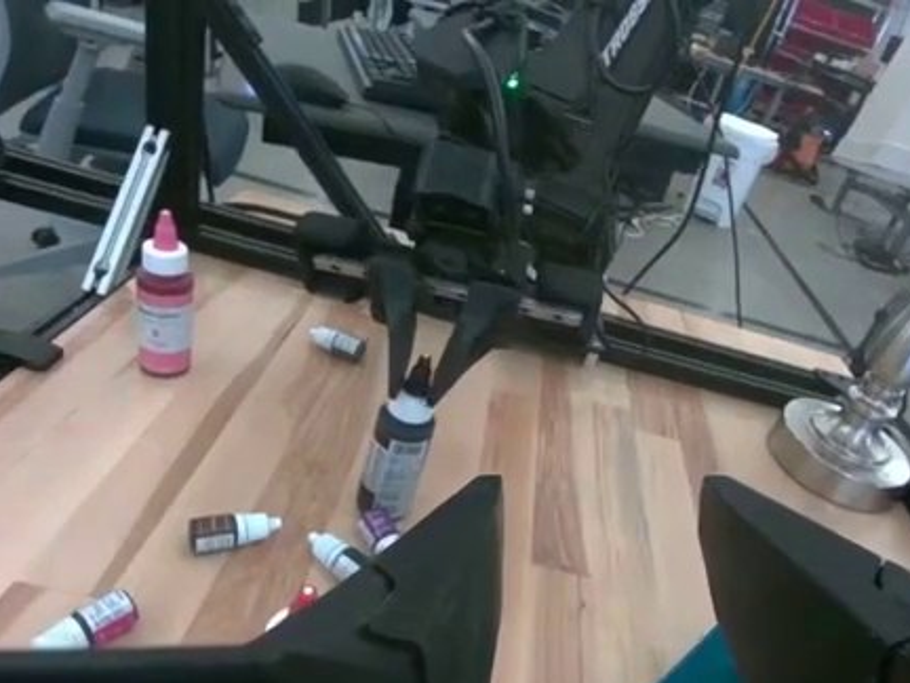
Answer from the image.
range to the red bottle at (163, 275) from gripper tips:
436 mm
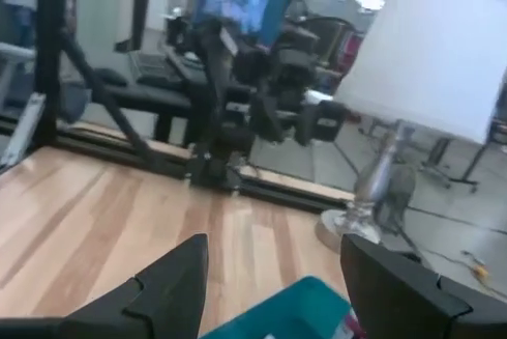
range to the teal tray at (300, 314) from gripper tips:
404 mm
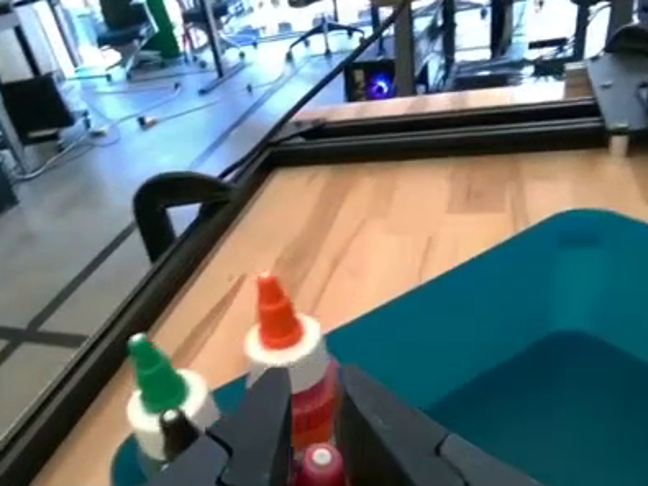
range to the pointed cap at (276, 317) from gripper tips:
56 mm
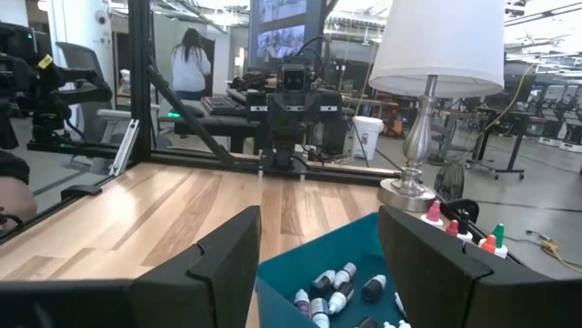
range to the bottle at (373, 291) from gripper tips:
291 mm
